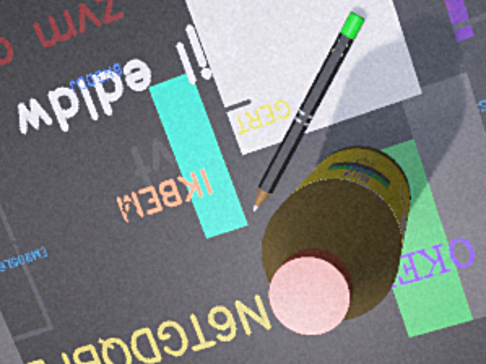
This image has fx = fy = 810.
> Distance of the bottle at (337, 241) from camera < 66 centimeters?
yes
> How far into the scene is the pencil at (309, 106), counting from the camera?
47 centimeters
> What's the distance from my viewpoint to point (315, 104)?
47 centimeters
> I'd like the distance from the camera to point (359, 347).
49 centimeters
> So how far away from us is point (12, 59) in this picture?
51 centimeters
